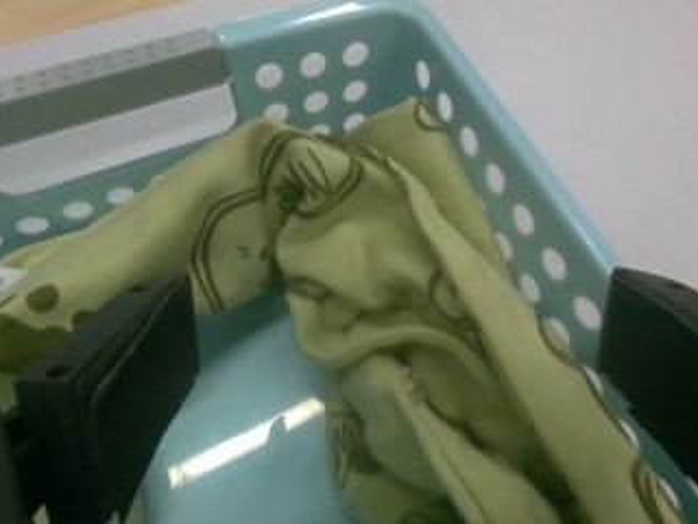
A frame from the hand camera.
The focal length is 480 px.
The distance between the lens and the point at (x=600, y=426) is 4 in.
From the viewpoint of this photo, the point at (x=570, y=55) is 10 in away.
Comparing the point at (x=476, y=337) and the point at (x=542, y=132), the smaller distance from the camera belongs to the point at (x=476, y=337).
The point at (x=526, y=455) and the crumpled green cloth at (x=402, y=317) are 2 in apart.
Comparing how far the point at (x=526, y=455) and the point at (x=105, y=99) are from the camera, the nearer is the point at (x=526, y=455).
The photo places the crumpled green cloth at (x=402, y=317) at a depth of 6 in.
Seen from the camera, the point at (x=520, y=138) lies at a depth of 5 in.
